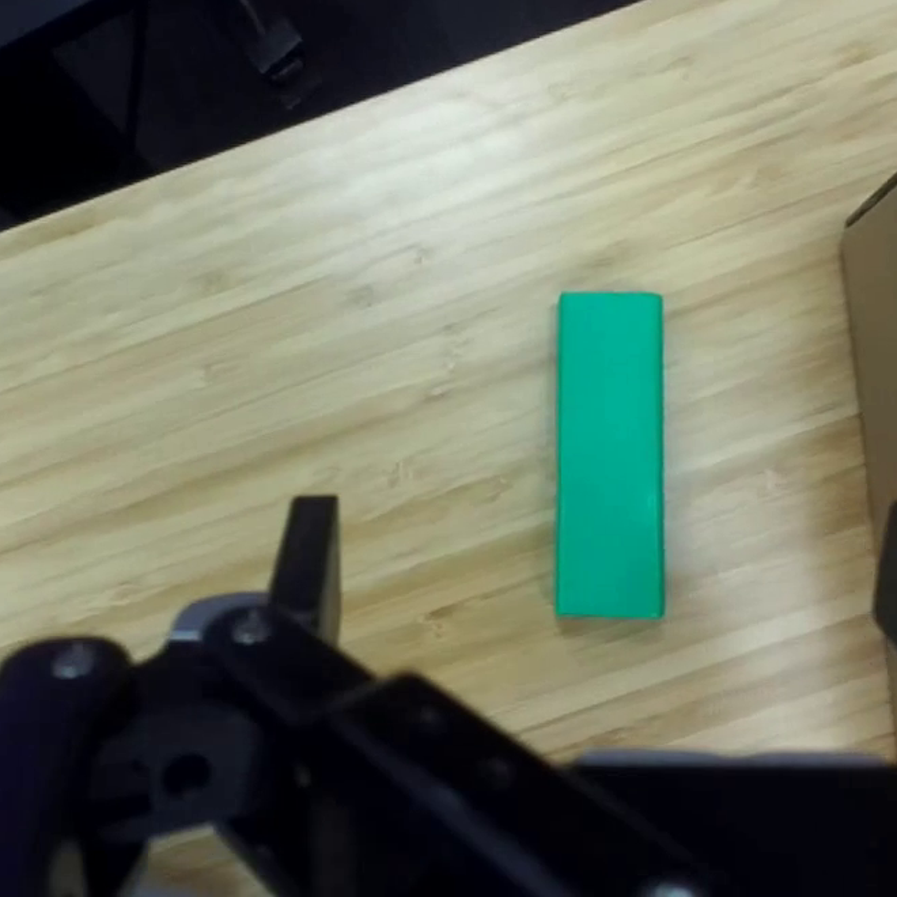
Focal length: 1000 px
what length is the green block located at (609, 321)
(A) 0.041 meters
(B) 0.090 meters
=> B
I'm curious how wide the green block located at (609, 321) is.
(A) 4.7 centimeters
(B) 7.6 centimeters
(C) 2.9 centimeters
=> C
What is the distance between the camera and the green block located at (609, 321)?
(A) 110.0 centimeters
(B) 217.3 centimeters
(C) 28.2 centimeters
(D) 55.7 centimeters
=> C
